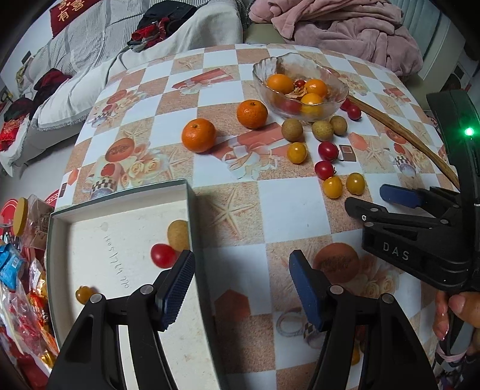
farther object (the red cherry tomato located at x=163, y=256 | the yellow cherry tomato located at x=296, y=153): The yellow cherry tomato.
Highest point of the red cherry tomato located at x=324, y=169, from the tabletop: 1.6 centimetres.
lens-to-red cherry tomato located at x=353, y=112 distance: 20.6 centimetres.
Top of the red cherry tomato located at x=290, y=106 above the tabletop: 4.1 centimetres.
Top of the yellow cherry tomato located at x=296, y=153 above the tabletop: 1.8 centimetres.
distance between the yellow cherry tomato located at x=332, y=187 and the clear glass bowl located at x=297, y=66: 20.7 centimetres.
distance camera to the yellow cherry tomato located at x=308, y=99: 18.8 centimetres.
